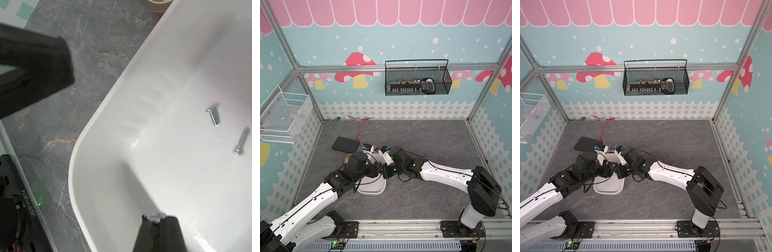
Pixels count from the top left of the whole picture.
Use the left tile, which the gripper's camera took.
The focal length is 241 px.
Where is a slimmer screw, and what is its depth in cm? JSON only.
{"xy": [241, 141], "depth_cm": 21.0}
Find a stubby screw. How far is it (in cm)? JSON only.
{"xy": [213, 116], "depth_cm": 22.6}
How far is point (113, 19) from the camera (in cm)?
33.7
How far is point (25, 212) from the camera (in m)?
0.323
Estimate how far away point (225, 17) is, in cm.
24.0
